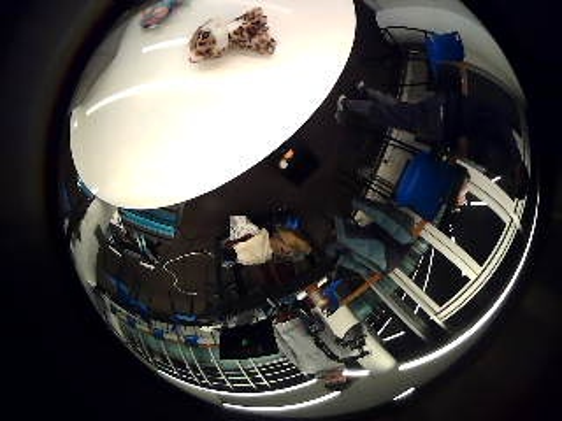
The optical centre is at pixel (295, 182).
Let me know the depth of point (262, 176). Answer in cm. 112.0
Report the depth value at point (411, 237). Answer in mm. 744
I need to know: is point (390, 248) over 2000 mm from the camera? no
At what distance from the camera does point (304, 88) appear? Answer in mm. 269
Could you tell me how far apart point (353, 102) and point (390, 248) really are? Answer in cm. 131.8
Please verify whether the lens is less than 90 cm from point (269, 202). no
